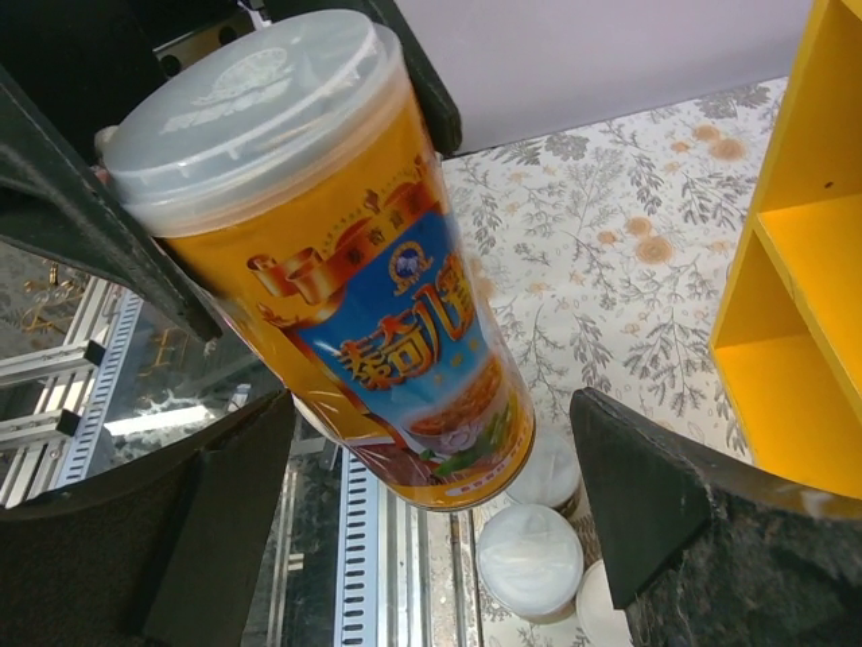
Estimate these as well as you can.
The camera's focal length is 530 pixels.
distance camera to the tall can at 279,165 (centimeters) = 8.6
forward TCP travel left to the plastic lid at 528,553 (centimeters) = 3.7
sideways offset of the plastic lid at 528,553 from fingertips (centimeters; count right as positive) = 6.7
lateral correction for the tall can at 279,165 = left
